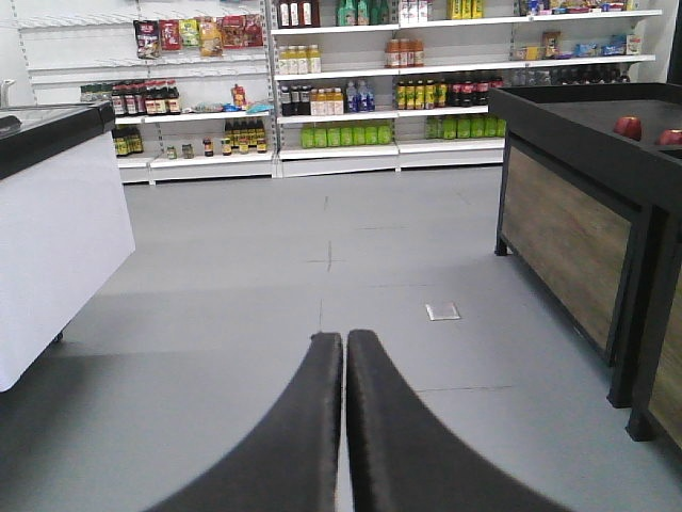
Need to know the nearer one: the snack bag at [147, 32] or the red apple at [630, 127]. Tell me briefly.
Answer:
The red apple is nearer.
